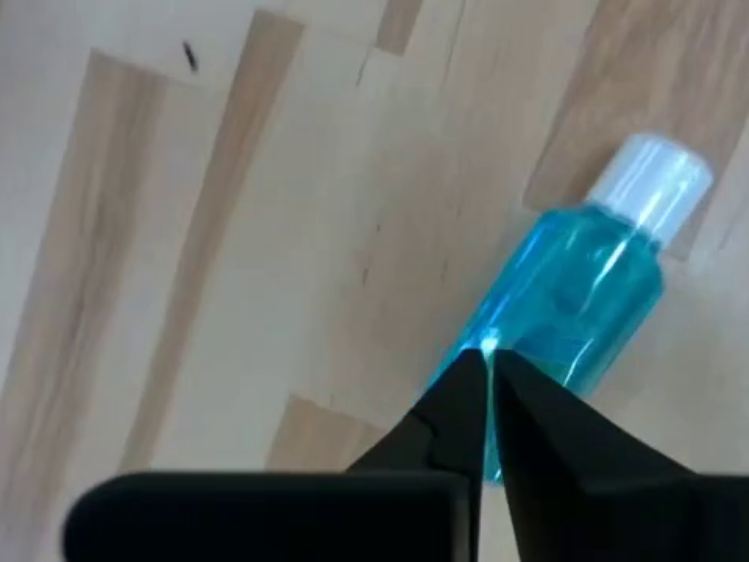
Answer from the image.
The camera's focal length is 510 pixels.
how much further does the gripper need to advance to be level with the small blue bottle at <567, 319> roughly 0.016 m
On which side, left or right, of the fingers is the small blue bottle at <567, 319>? right
